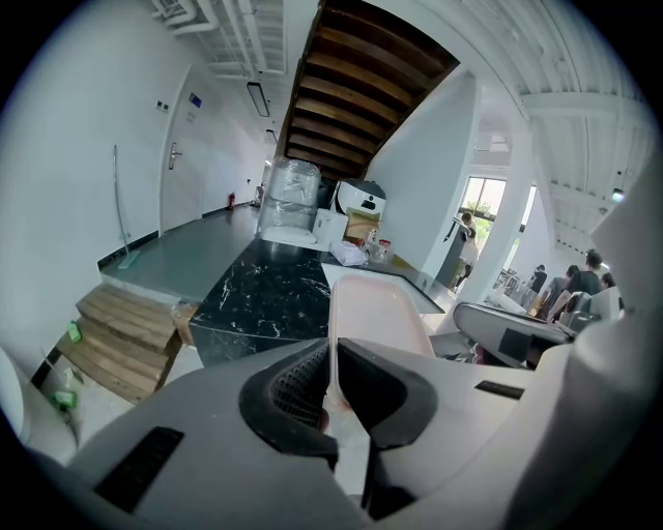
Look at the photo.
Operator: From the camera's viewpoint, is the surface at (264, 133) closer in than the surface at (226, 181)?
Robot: nope
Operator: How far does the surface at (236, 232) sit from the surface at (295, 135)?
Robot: Best guess: 1.73 m.
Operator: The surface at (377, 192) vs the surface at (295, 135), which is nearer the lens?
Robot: The surface at (377, 192).
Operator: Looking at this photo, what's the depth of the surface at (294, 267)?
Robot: I'd say 0.50 m.
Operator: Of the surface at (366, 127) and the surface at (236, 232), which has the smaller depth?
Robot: Pretty sure it's the surface at (366, 127).
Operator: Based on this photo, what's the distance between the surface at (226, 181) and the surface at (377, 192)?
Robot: approx 3.17 m
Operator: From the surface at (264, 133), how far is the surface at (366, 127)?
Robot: I get 3.77 m.
